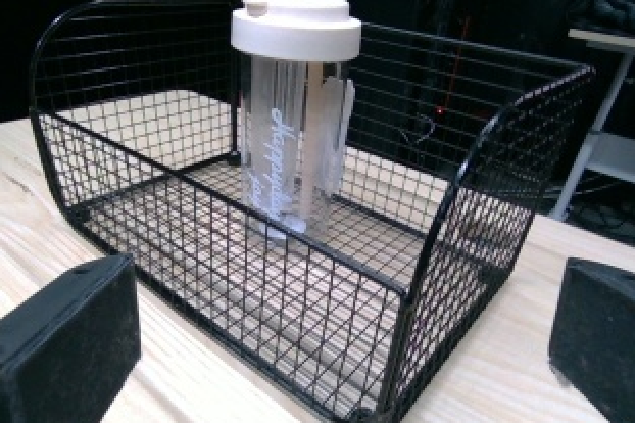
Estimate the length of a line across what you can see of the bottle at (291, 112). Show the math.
Actual size ≈ 7.7 cm
Edge pixels: (242, 107), (348, 119)
Size in pixels = √((348 - 242)² + (119 - 107)²) = 107 px
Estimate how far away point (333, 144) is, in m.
0.323
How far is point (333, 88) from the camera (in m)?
0.292
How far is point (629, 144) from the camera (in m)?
1.659
